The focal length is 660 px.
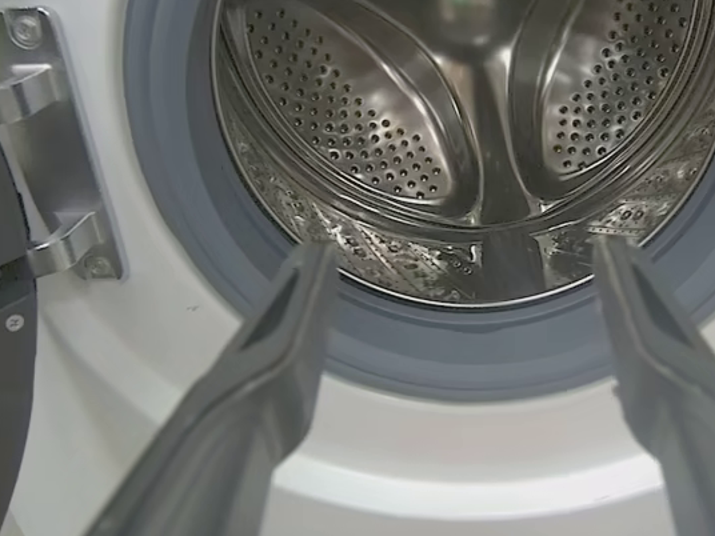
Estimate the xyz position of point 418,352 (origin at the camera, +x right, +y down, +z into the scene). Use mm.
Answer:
(37, 52, 404)

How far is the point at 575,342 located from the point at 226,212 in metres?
0.215

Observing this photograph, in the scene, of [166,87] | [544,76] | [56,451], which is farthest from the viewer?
[544,76]

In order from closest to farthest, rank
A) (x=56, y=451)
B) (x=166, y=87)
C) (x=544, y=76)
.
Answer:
1. (x=166, y=87)
2. (x=56, y=451)
3. (x=544, y=76)

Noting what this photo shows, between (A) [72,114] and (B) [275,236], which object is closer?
(A) [72,114]

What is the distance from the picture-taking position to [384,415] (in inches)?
16.64

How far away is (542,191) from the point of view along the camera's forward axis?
74.5 cm

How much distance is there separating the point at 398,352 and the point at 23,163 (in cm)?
22.1

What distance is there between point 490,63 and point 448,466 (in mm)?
432

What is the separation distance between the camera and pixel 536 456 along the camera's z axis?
424 millimetres

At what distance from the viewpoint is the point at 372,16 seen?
2.209ft

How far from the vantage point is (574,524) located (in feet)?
1.393

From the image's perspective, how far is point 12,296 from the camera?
1.100ft

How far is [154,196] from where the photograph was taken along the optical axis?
1.188 ft

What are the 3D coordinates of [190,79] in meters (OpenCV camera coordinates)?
(-0.081, -0.093, 0.334)

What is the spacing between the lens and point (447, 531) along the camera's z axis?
441 mm

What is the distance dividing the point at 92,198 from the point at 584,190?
536 millimetres

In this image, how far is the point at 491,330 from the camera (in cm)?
43.9

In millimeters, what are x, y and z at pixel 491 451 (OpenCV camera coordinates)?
(87, 120, 426)

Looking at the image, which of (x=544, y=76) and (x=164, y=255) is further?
(x=544, y=76)

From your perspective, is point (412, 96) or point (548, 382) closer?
point (548, 382)

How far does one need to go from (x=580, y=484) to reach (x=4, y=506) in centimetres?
32.3

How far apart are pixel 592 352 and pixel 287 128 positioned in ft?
1.608
